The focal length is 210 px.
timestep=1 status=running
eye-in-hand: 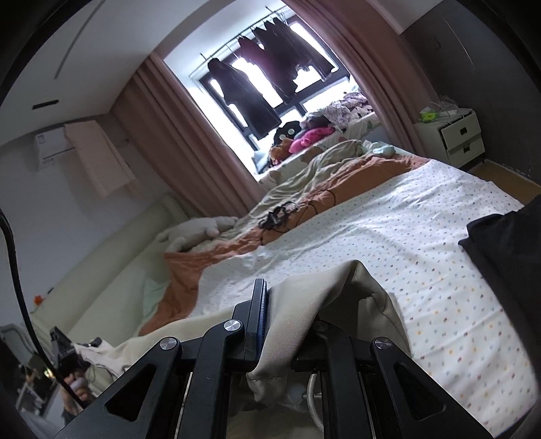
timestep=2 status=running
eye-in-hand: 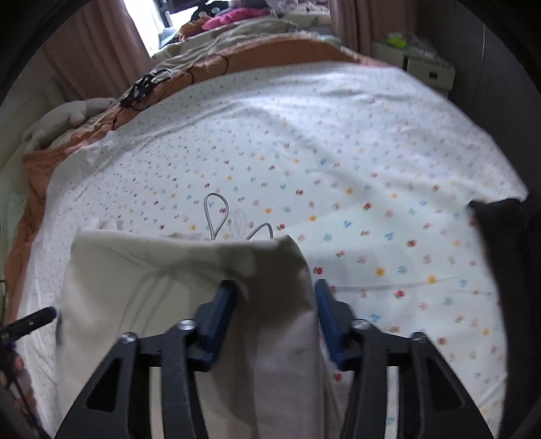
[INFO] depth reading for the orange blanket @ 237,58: 0.40 m
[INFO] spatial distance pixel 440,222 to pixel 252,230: 0.18 m
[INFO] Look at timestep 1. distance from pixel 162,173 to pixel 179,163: 0.25 m
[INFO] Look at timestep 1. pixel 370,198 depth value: 0.75 m
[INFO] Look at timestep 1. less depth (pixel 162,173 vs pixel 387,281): pixel 387,281
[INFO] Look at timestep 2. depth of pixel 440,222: 0.15 m
